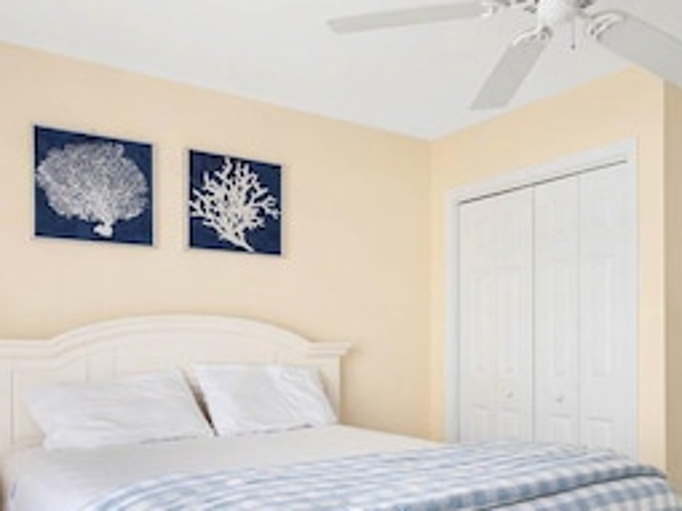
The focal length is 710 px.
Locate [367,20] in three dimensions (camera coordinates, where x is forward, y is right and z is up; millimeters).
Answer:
(2071, 92, 636)

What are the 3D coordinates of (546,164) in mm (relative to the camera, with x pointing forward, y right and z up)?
(3661, 1088, 455)

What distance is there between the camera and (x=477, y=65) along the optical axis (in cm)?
332

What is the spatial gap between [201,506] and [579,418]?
7.65 feet

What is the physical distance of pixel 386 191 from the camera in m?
4.29

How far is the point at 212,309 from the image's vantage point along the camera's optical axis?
366 centimetres

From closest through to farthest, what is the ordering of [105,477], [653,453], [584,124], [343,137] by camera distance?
1. [105,477]
2. [653,453]
3. [584,124]
4. [343,137]

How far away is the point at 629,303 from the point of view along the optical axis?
3.14m

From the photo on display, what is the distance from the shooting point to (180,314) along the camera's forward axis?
354 cm

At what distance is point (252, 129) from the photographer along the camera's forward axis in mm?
3863

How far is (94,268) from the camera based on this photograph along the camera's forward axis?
341cm

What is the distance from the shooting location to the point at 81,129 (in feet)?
11.3

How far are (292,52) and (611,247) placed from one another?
170 centimetres

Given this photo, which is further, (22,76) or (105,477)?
(22,76)

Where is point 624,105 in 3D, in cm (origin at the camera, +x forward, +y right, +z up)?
(326, 133, 68)

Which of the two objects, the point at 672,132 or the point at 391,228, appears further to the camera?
the point at 391,228

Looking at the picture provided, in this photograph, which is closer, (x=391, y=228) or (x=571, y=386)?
(x=571, y=386)

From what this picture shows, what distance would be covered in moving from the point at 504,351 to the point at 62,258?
2.25m

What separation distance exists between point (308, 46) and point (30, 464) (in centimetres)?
198

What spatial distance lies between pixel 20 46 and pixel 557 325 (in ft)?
9.05

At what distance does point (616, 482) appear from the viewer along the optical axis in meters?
1.92

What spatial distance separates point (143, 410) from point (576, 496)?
74.1 inches

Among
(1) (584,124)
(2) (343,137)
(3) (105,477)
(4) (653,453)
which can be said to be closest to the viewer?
(3) (105,477)
